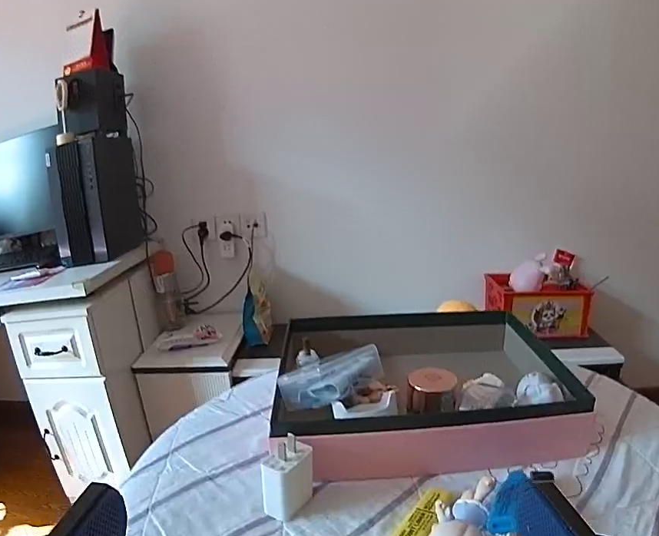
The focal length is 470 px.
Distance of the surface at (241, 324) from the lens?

Looks like 4.8 feet.

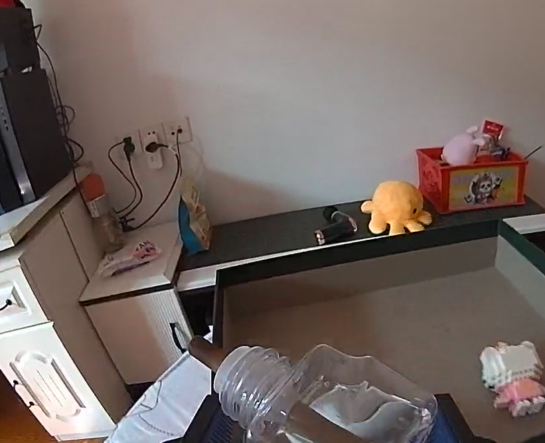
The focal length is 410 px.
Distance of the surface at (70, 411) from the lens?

Looks like 3.4 feet.

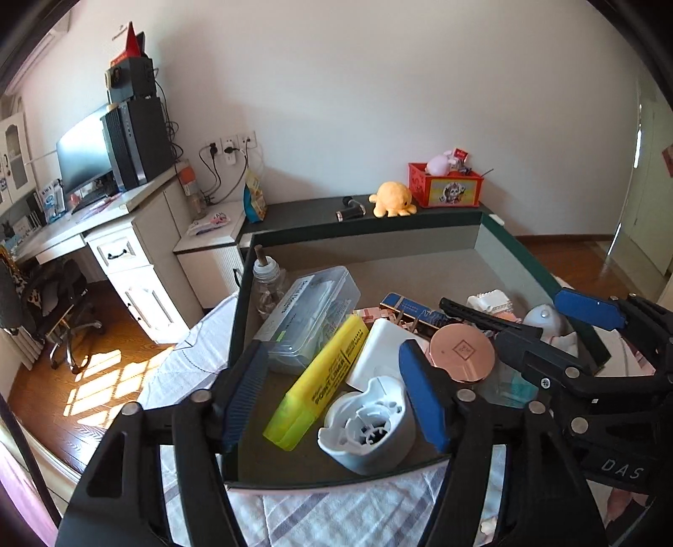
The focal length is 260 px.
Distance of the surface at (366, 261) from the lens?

Looks like 1.0 feet.

